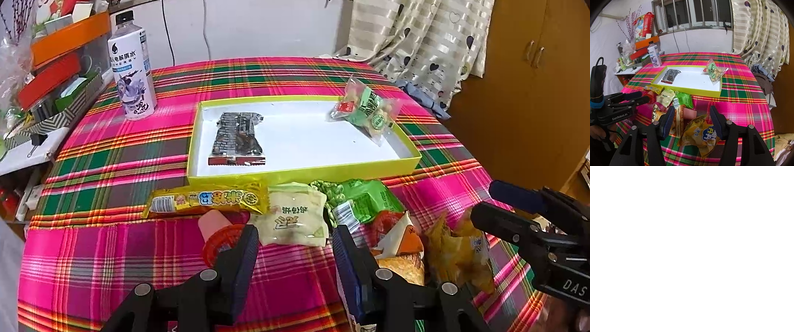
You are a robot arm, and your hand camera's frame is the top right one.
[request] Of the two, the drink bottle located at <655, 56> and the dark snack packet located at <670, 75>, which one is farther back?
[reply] the drink bottle
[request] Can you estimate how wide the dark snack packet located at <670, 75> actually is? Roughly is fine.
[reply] ~8 cm
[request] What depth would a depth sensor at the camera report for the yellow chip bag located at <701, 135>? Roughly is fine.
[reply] ~12 cm
